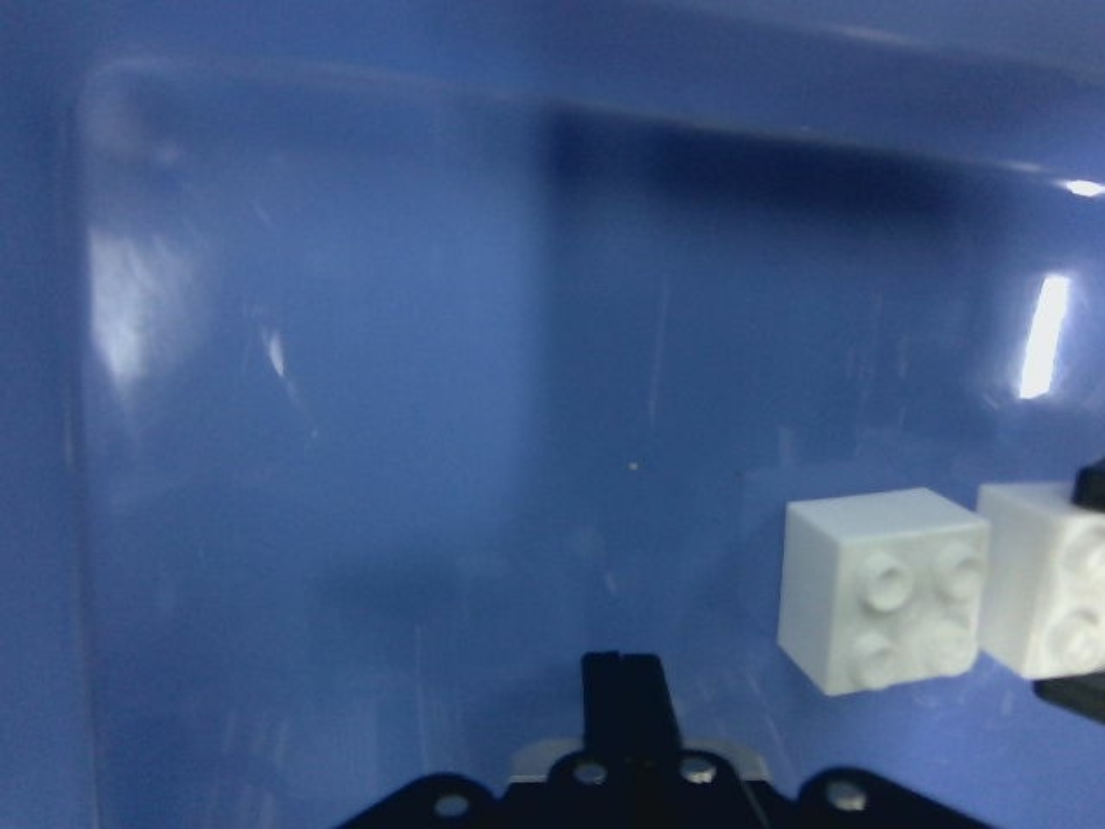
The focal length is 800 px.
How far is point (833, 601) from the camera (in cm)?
14.3
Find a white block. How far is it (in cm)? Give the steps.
Position in the image: (884, 569)
Edge pixels: (782, 591), (981, 591)
Apparent size = 981 - 782 = 199 px
True size: about 3.6 cm
Depth = focal length * true size / apparent size = 800 * 3.6 / 199 = 14.5 cm
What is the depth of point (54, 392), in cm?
11.7
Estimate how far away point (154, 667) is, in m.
0.137
